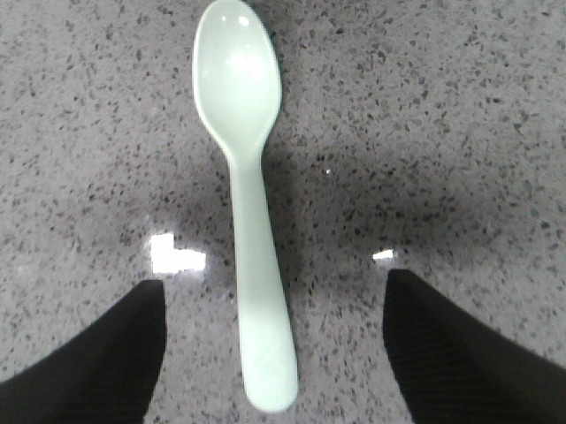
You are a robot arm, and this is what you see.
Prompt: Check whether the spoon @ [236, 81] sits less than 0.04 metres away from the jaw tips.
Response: no

